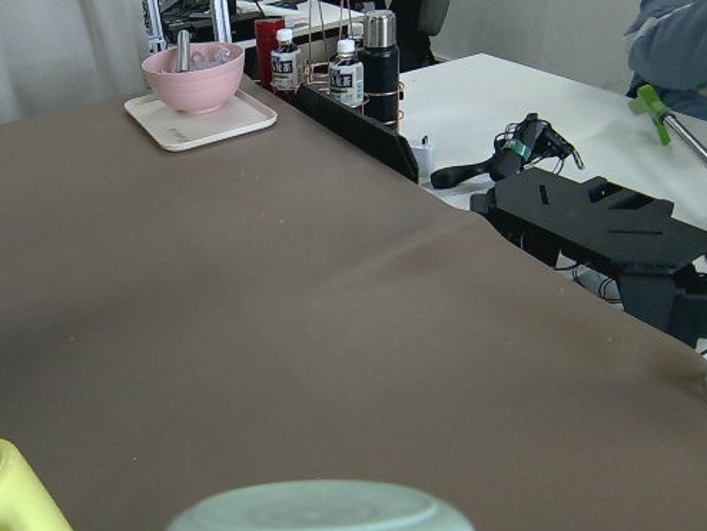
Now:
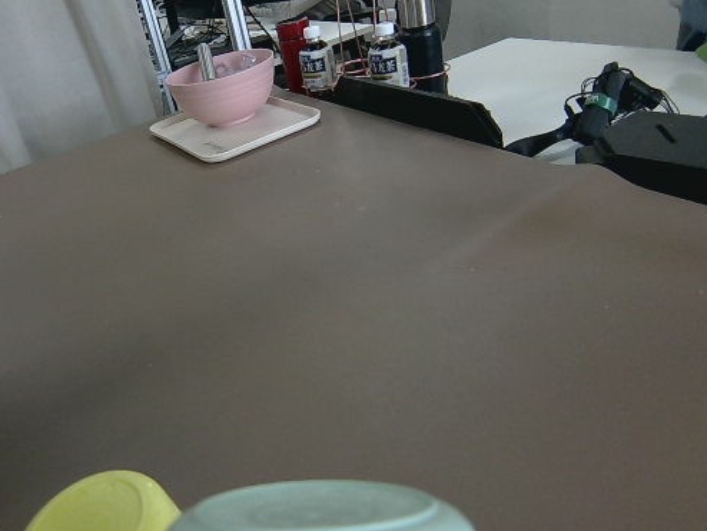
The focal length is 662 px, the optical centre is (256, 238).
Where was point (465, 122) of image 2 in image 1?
[391, 151]
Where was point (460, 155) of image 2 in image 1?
[379, 182]
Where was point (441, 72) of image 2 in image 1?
[395, 91]
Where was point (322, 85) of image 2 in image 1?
[288, 85]
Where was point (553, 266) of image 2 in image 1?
[410, 301]
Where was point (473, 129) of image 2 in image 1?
[396, 159]
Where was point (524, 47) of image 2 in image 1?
[490, 67]
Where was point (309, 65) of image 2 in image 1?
[278, 65]
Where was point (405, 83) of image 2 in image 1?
[358, 99]
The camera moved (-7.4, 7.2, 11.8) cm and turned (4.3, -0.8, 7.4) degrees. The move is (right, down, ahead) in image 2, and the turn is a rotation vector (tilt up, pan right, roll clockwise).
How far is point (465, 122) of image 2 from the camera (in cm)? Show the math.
In image 1: (391, 151)
Lens distortion: small
Corrected for the turn = (391, 151) rotated by (-4.3, 0.8, -7.4) degrees = (390, 184)
Parallax in x = 390 - 465 = -75 px
Pixels from centre = 390 - 256 = 134 px
Depth = (focal length · move right - pixels from centre · move ahead) / parallax = (662 · (-7.4) - 134 · 11.8) / (-75) = (-4898.8 - 1581.2) / (-75) = -6480 / (-75) = 86.4 cm
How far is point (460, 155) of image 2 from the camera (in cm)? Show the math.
In image 1: (379, 182)
Lens distortion: small
Corrected for the turn = (379, 182) rotated by (-4.3, 0.8, -7.4) degrees = (383, 216)
Parallax in x = 383 - 460 = -77 px
Pixels from centre = 383 - 256 = 127 px
Depth = (focal length · move right - pixels from centre · move ahead) / parallax = (662 · (-7.4) - 127 · 11.8) / (-77) = (-4898.8 - 1498.6) / (-77) = -6397.4 / (-77) = 83.1 cm
